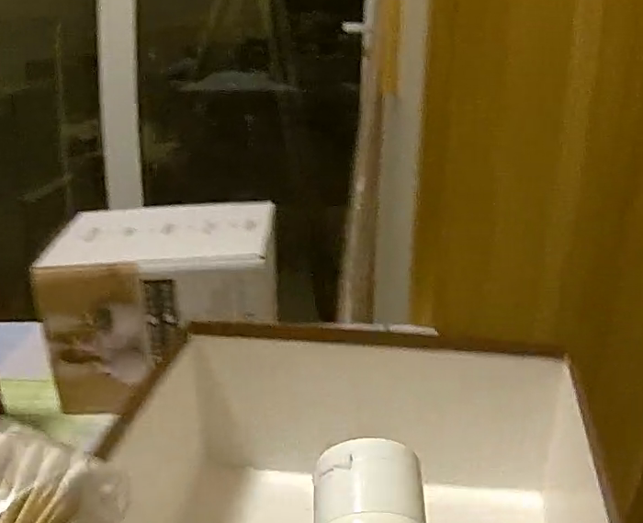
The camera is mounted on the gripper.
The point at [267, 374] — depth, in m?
0.438 metres
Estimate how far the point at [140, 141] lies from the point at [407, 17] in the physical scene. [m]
1.003 metres
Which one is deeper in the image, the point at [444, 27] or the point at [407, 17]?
The point at [407, 17]
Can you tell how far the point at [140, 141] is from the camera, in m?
1.658 metres
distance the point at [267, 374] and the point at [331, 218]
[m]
1.472 metres
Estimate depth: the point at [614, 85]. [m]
0.579 metres
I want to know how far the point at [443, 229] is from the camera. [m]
0.641 metres
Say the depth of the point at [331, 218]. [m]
1.896 metres
